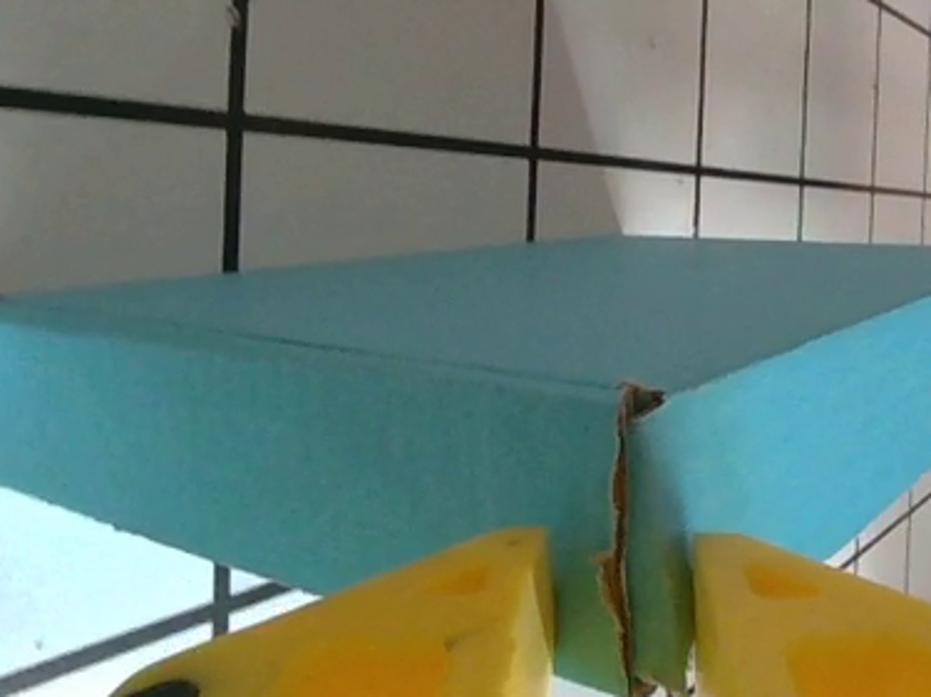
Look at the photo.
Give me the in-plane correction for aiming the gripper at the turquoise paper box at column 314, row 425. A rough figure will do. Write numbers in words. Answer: left thirty-four millimetres, then up two millimetres
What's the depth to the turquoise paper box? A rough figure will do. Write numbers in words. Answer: one hundred twelve millimetres
